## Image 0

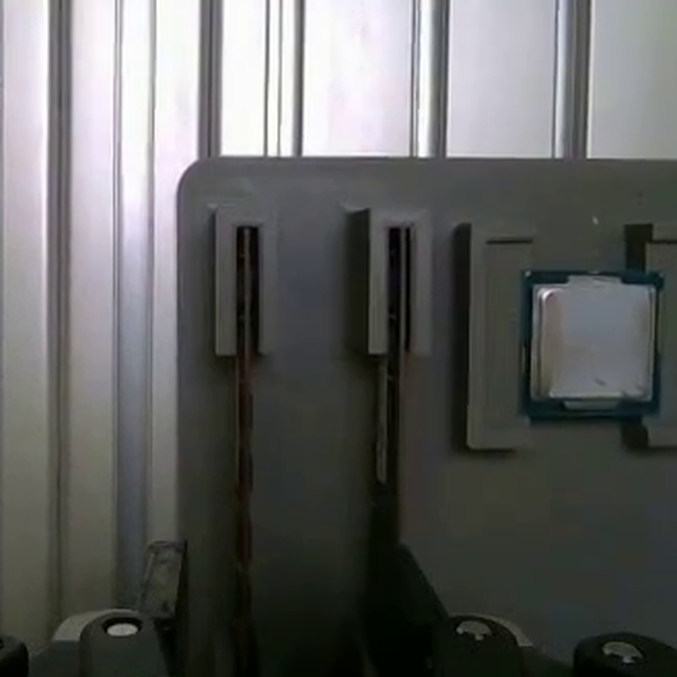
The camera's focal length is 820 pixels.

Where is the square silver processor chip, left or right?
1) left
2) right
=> 2)
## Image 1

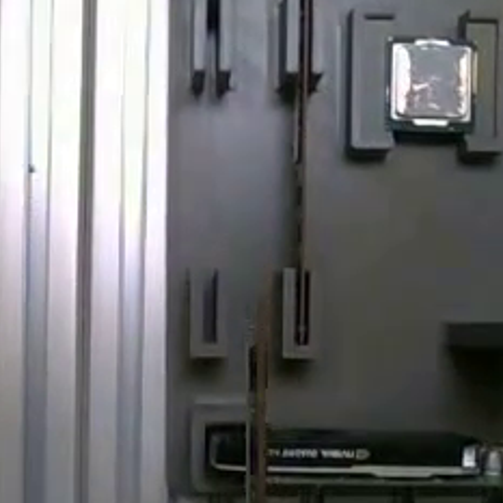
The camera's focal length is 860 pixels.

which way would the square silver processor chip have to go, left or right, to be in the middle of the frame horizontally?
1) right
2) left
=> 2)
